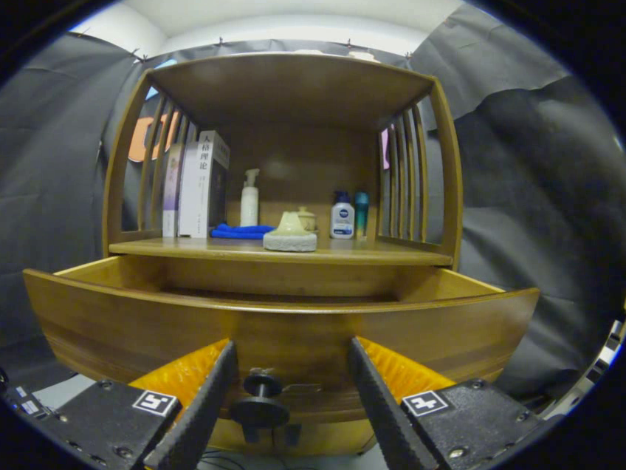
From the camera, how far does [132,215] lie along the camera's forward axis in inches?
34.47

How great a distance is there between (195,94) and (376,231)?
0.61 meters

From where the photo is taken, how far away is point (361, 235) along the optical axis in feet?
2.08

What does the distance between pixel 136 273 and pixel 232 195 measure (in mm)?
373

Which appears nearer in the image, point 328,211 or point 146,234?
point 146,234

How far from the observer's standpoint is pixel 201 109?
0.46 meters

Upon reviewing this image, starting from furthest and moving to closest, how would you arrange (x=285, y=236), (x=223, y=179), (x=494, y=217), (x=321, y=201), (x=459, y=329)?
(x=494, y=217), (x=321, y=201), (x=223, y=179), (x=285, y=236), (x=459, y=329)

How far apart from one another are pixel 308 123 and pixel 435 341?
25.41 inches

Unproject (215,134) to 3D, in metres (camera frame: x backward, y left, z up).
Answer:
(-0.440, 0.204, 0.255)

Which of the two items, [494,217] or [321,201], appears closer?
[321,201]

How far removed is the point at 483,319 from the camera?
5.84 inches

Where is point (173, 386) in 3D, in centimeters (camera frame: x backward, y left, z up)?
(-7.0, 6.1, -7.6)

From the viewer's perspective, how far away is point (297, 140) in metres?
0.62

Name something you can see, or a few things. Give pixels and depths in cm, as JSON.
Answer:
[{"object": "cabinet", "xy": [291, 97], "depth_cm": 44.3}, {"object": "dark round knob", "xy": [260, 405], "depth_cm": 9.2}, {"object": "slim teal bottle", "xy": [360, 214], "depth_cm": 63.1}, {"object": "white pump bottle", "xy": [249, 199], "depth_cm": 57.3}, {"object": "small lidded jar", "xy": [307, 218], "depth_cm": 55.9}, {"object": "folded blue cloth", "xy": [239, 230], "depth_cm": 47.5}]

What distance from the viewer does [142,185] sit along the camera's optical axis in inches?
13.68

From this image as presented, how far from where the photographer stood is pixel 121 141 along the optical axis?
25.3cm

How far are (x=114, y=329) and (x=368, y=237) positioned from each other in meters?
0.62

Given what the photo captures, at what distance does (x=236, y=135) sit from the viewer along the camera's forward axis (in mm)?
599
